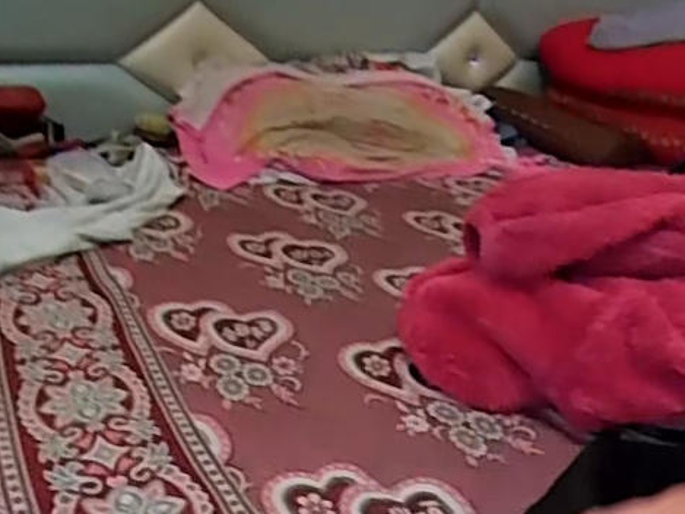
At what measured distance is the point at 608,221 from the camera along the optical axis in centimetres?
83.9

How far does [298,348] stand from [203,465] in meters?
0.25

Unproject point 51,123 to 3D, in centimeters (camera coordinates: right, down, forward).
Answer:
(-51.2, -23.6, 153.9)

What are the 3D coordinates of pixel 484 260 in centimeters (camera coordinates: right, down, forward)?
(14.9, 0.4, 90.1)

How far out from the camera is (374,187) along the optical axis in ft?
5.16

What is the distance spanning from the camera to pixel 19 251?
1.07m

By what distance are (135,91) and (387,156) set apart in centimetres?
48.9

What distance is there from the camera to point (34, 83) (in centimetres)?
149.9

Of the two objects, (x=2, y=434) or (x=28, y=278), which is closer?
(x=2, y=434)

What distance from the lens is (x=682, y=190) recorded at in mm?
856

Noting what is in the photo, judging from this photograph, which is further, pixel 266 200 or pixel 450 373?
pixel 266 200

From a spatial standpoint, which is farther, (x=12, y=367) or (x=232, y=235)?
(x=232, y=235)

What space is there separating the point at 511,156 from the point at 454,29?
0.30 m

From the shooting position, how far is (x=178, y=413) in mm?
846

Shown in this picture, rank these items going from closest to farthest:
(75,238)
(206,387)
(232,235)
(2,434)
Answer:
(2,434), (206,387), (75,238), (232,235)

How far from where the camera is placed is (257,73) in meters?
1.69

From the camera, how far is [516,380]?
87.6 cm

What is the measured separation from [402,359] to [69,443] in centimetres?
37.5

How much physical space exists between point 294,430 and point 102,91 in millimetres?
936

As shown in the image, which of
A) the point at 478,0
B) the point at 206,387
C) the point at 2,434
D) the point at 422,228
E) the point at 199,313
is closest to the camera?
the point at 2,434

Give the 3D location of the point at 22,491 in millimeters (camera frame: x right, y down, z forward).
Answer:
(-261, 192, 714)

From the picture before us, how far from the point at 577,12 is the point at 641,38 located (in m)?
0.15

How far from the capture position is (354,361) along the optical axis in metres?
0.98
